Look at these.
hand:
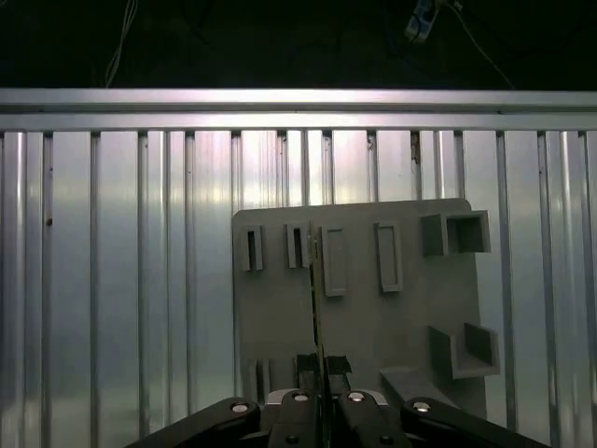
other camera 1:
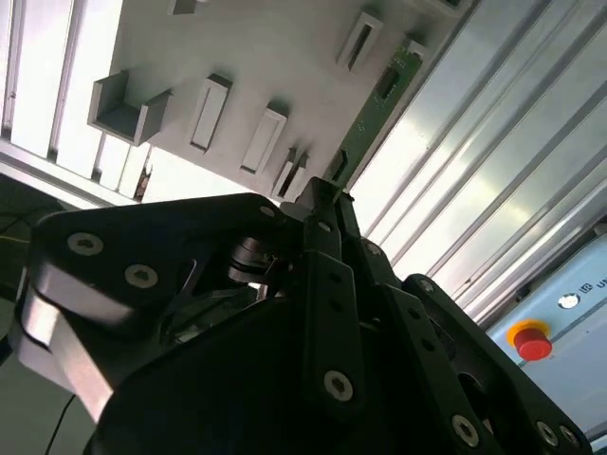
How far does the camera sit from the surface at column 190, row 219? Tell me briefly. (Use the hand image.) 31.8 centimeters, roughly.
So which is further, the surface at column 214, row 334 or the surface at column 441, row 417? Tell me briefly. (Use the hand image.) The surface at column 214, row 334, it's more distant.
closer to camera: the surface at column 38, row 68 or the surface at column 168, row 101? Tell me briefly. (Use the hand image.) Looks like the surface at column 168, row 101.
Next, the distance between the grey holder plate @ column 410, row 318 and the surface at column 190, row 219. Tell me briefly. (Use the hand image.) Somewhere around 20.6 centimeters.
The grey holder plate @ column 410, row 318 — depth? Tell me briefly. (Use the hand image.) Its depth is about 31.3 centimeters.
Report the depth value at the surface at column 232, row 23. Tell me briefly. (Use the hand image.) Maybe 114.9 centimeters.
